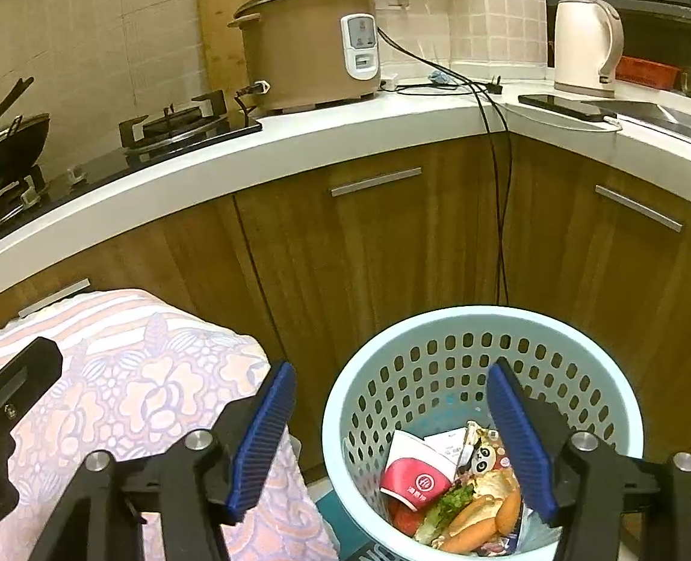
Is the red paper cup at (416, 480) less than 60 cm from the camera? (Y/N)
Y
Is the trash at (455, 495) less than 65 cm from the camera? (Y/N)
Y
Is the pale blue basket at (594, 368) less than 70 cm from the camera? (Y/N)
Y
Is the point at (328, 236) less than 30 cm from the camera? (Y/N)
N
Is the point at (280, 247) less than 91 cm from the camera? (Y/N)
Y
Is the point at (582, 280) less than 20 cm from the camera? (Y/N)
N
